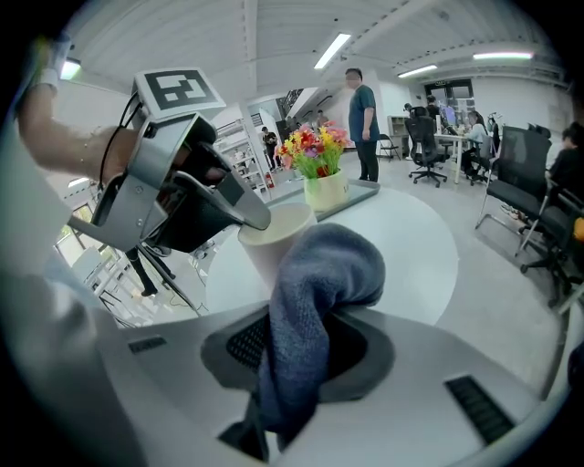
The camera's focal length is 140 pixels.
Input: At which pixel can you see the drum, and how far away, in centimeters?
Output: I can't see the drum here.
